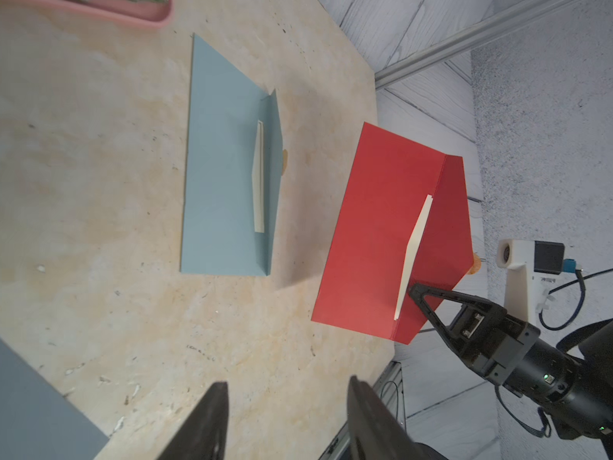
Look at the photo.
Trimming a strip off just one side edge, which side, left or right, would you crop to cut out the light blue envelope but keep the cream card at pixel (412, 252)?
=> Left.
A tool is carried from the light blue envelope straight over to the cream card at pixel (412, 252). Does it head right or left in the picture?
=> Right.
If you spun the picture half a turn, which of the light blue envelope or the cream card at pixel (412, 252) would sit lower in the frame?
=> The light blue envelope.
